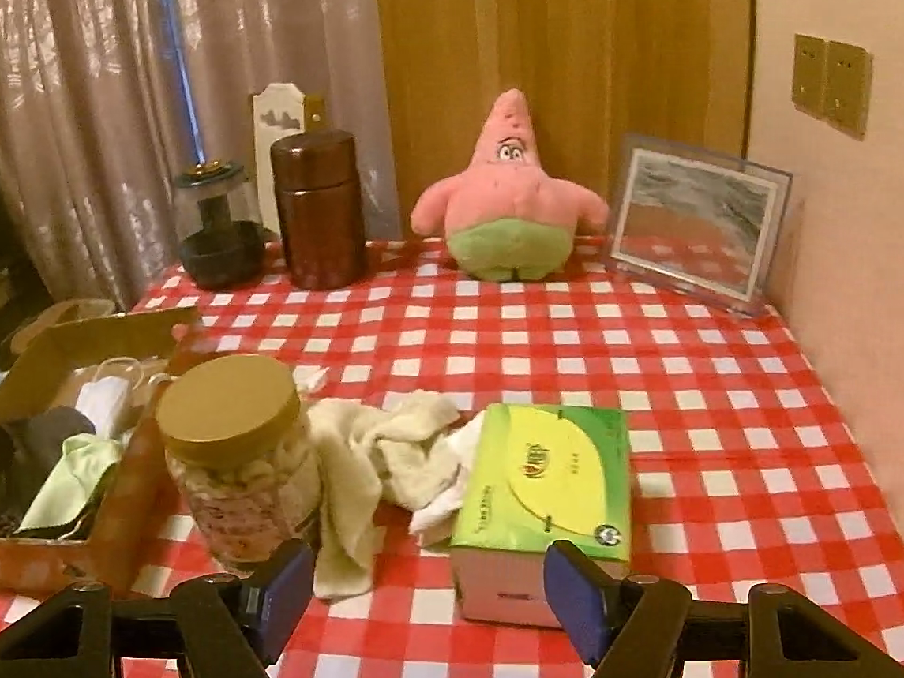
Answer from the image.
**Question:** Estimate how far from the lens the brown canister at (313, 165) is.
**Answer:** 658 millimetres

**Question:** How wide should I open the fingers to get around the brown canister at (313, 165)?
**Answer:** 107 millimetres

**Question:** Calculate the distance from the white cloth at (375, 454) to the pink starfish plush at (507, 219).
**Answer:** 356 millimetres

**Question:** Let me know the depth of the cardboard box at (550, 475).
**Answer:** 341 millimetres

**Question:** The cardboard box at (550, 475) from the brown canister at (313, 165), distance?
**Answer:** 506 millimetres

